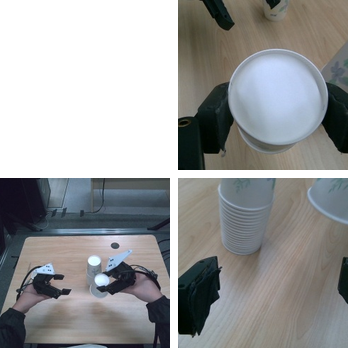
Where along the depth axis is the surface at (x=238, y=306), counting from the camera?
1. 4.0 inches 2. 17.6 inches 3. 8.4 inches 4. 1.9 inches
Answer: 3.
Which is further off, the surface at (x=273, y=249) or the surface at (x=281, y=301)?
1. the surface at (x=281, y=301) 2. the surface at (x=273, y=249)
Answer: 2.
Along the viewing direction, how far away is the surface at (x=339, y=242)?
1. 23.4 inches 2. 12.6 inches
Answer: 2.
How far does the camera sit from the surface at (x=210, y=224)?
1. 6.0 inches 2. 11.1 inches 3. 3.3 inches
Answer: 2.
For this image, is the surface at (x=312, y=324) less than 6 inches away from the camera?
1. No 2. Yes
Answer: 1.
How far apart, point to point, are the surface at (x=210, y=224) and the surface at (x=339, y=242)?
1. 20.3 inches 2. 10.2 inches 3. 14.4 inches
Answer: 2.
